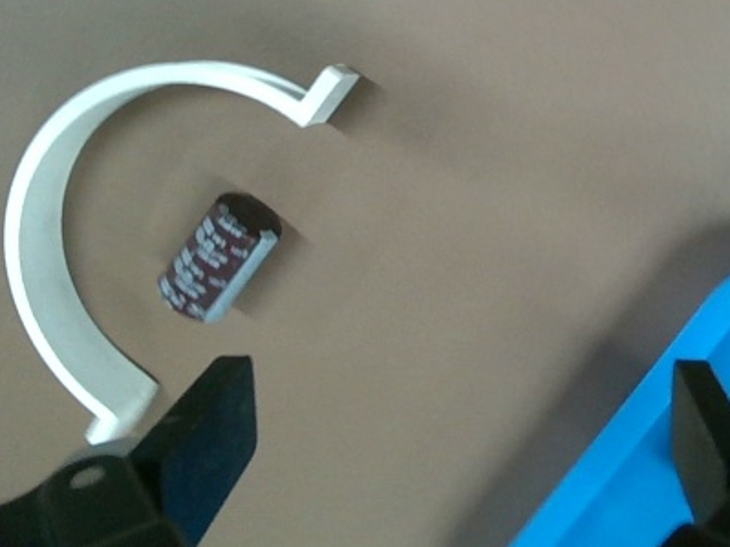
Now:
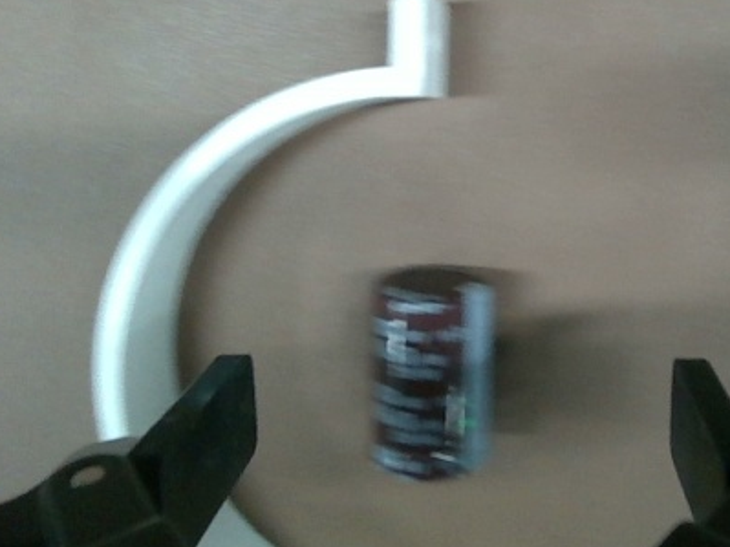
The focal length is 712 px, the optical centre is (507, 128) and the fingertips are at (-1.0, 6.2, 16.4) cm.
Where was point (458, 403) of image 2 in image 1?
[220, 286]
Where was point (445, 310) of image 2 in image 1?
[243, 237]
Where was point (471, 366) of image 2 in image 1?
[240, 273]
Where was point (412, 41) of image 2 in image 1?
[325, 89]
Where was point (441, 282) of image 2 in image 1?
[254, 222]
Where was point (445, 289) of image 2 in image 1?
[252, 228]
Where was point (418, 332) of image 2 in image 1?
[221, 239]
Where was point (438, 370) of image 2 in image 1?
[219, 264]
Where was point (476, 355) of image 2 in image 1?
[246, 269]
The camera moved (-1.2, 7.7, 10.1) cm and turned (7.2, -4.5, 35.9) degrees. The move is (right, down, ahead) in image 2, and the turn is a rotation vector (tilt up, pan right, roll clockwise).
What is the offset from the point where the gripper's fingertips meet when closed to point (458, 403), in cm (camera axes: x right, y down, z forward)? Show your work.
In image 1: (220, 286)
Lens distortion: small
Corrected for the turn = (220, 286) rotated by (-7.2, 4.5, -35.9) degrees = (444, 501)
Parallax in y = 501 - 403 = 98 px
Pixels from centre = 501 - 128 = 373 px
Depth = (focal length * move down - pixels from centre * move ahead) / parallax = (712 * 7.7 - 373 * 10.1) / 98 = (5482.4 - 3767.3) / 98 = 1715.1 / 98 = 17.5 cm
Right of the camera = (x - centre x) * depth / focal length = (458 - 507) * 17.5 / 712 = -1.2 cm
Down from the camera = (y - centre y) * depth / focal length = (403 - 128) * 17.5 / 712 = 6.8 cm
Offset = (right, down, depth) - fingertips = (-1.2, 6.8, 17.5) - (-1.0, 6.2, 16.4) = (-0.2, 0.6, 1.1) cm
Would the fingertips close on that exact spot? maybe
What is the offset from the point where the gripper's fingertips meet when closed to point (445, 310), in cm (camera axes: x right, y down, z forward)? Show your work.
In image 1: (243, 237)
Lens distortion: small
Corrected for the turn = (243, 237) rotated by (-7.2, 4.5, -35.9) degrees = (435, 444)
Parallax in y = 444 - 310 = 134 px
Pixels from centre = 444 - 128 = 316 px
Depth = (focal length * move down - pixels from centre * move ahead) / parallax = (712 * 7.7 - 316 * 10.1) / 134 = (5482.4 - 3191.6) / 134 = 2290.8 / 134 = 17.1 cm
Right of the camera = (x - centre x) * depth / focal length = (445 - 507) * 17.1 / 712 = -1.5 cm
Down from the camera = (y - centre y) * depth / focal length = (310 - 128) * 17.1 / 712 = 4.4 cm
Offset = (right, down, depth) - fingertips = (-1.5, 4.4, 17.1) - (-1.0, 6.2, 16.4) = (-0.5, -1.8, 0.7) cm
Would the fingertips close on that exact spot? maybe
